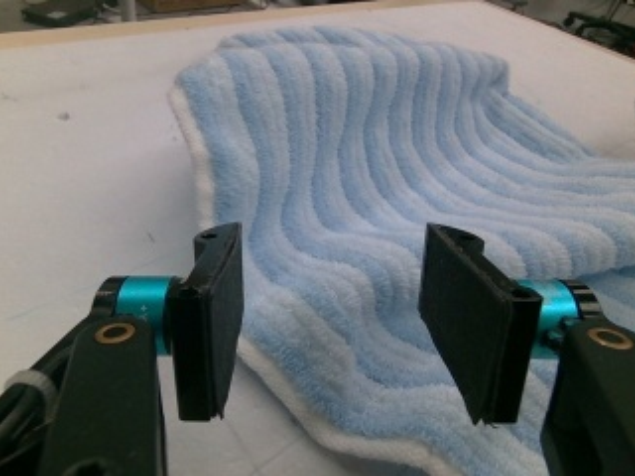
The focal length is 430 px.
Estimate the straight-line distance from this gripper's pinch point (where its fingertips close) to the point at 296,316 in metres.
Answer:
0.020

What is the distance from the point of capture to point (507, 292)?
0.241 ft

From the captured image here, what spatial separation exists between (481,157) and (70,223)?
0.202 meters

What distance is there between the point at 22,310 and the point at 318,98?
0.426 feet

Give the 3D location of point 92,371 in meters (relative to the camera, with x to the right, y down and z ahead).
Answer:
(-0.029, 0.018, 0.054)

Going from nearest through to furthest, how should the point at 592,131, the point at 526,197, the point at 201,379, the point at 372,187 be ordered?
the point at 201,379 → the point at 372,187 → the point at 526,197 → the point at 592,131

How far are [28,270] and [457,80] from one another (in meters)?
0.212

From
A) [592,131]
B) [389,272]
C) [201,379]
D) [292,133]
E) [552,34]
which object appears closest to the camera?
[201,379]

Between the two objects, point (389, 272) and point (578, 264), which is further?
point (578, 264)

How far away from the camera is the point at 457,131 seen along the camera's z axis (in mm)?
232

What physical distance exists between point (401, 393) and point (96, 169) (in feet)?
0.527

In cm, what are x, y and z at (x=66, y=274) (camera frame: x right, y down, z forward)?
(-8.8, 1.3, 14.6)

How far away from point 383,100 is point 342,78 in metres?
0.027

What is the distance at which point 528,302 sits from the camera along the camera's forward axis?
0.071 m

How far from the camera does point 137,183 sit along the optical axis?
0.188 metres

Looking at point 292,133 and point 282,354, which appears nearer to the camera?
point 282,354

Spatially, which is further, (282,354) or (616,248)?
(616,248)

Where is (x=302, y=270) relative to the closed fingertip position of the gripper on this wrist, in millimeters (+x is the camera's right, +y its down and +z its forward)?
(-8, 4, 39)

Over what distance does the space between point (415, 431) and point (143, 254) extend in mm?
113

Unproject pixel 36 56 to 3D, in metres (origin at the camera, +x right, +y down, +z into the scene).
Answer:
(-0.174, -0.113, 0.256)

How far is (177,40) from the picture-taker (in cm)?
30.7

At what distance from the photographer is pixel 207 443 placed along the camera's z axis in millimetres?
116

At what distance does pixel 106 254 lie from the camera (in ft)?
0.511

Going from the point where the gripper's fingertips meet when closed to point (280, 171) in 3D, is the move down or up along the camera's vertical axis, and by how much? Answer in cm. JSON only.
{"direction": "up", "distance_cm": 3.3}

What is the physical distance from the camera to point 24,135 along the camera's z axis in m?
0.198

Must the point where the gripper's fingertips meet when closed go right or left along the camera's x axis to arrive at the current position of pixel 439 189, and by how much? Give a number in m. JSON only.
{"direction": "right", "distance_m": 0.056}

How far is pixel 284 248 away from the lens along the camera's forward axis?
0.538ft
